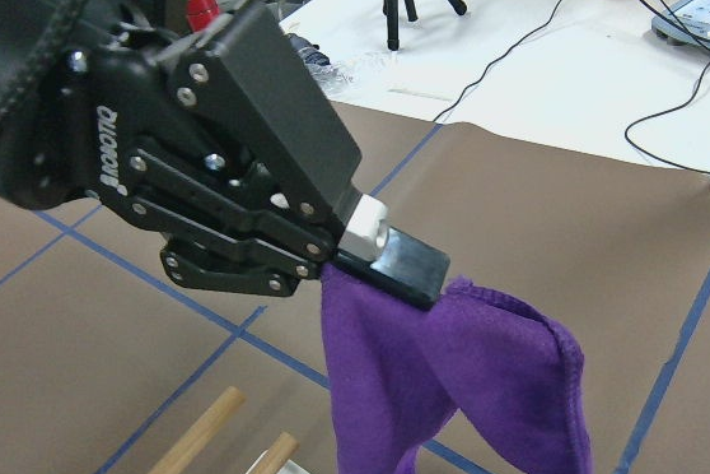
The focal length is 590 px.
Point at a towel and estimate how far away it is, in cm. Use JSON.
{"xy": [480, 354], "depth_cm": 22.9}
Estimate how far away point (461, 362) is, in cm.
23.2
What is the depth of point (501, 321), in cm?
22.4
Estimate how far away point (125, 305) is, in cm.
71.8
